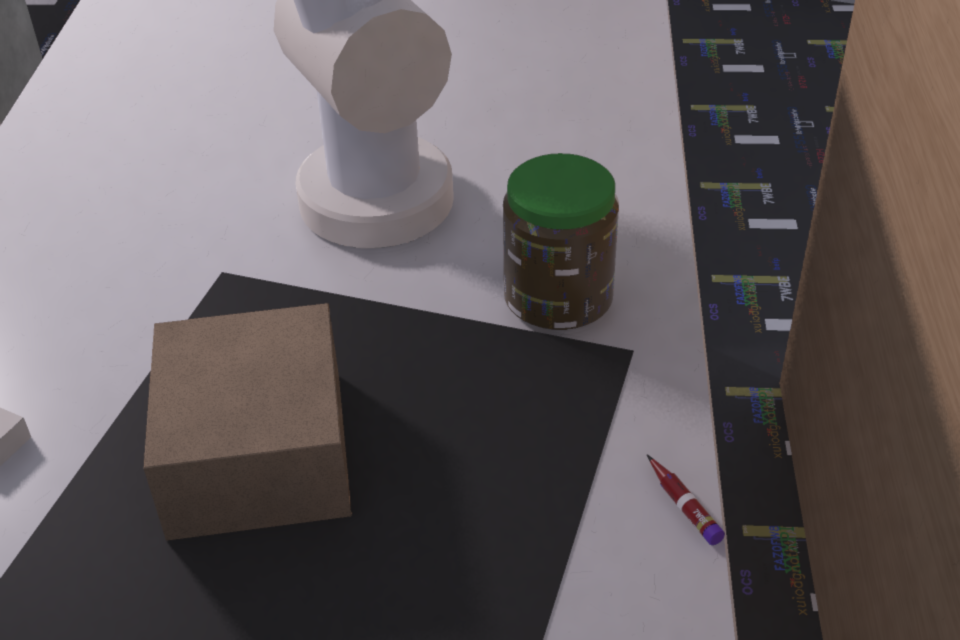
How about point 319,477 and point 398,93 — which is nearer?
point 319,477

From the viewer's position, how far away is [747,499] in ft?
5.790

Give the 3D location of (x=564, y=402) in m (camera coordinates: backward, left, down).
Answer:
(-0.923, -0.064, 0.062)

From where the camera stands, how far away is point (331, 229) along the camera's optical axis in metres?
1.060

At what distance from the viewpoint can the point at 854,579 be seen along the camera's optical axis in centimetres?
143.3

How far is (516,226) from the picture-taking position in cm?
92.8

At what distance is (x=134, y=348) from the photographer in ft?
3.216

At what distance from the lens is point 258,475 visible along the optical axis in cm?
80.4

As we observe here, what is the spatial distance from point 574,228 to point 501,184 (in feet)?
0.763

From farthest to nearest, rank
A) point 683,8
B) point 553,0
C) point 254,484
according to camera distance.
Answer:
point 683,8
point 553,0
point 254,484

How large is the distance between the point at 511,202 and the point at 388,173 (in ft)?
0.535

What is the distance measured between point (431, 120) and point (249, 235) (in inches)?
9.39

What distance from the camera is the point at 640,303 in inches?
39.62

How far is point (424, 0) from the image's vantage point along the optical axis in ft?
4.612

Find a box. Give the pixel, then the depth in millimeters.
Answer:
[245,422], 811 millimeters

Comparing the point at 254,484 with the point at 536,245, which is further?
the point at 536,245

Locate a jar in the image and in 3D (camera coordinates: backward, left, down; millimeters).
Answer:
(560,241), at (-917, -60, -59)

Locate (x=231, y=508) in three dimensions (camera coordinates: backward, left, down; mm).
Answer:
(-822, 167, 126)

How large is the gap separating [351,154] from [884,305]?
634mm
